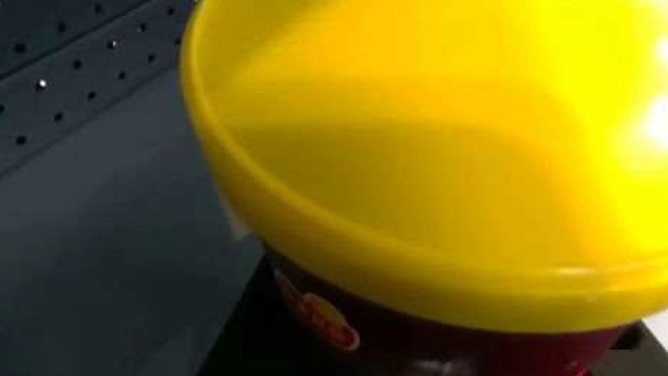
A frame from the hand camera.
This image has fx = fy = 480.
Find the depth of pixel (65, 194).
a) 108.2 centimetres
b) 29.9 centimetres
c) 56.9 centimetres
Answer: b
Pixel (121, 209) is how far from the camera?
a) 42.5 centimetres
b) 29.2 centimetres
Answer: b
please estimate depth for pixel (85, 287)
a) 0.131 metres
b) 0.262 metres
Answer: b
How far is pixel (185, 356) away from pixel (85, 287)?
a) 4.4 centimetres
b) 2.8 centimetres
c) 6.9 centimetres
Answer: c
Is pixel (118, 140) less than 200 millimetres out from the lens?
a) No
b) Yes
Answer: a
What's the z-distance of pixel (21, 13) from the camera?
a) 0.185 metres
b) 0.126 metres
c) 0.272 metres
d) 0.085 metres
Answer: c
